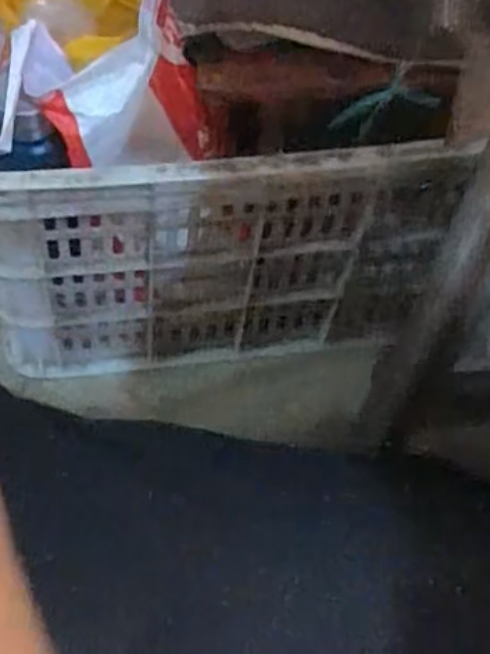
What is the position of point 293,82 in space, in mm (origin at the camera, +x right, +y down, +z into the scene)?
(35, -175, 592)

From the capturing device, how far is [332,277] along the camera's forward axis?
73.2 centimetres

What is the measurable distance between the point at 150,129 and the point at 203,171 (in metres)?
0.135

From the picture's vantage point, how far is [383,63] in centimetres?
57.8

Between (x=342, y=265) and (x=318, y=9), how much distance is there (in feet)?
0.793

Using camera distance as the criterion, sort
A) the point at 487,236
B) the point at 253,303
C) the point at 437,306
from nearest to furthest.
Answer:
the point at 487,236 → the point at 437,306 → the point at 253,303

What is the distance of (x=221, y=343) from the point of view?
2.656 feet

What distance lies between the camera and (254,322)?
0.814 metres

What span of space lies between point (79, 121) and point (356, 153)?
0.206 metres

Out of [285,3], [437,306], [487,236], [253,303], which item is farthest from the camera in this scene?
[253,303]

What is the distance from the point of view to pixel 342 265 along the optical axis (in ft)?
2.363

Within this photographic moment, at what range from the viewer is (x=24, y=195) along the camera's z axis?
55.0cm

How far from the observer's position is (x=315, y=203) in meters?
0.634

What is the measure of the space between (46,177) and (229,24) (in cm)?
16.2

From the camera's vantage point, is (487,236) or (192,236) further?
(192,236)

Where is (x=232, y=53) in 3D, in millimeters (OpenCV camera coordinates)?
(-8, -192, 575)

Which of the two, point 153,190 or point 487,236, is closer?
point 487,236

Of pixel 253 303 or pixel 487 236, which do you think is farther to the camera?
pixel 253 303

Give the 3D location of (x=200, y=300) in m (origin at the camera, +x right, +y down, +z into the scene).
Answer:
(-0.039, -0.024, 0.726)

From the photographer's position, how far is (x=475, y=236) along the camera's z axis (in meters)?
0.428

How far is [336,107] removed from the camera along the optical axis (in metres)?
0.617

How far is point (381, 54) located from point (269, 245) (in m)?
0.177

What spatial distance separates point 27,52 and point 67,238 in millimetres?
156
